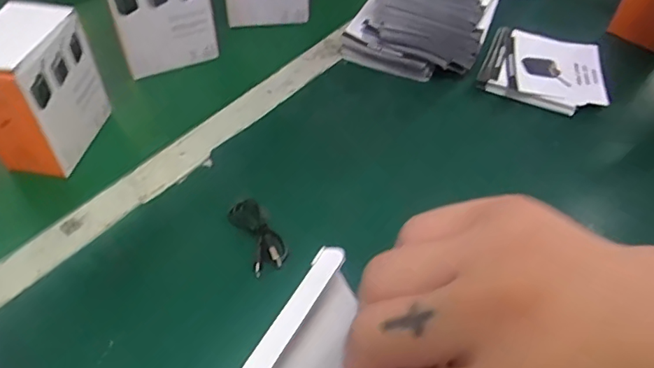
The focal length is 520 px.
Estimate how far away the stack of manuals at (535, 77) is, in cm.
57.5
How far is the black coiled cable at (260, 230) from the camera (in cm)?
43.4
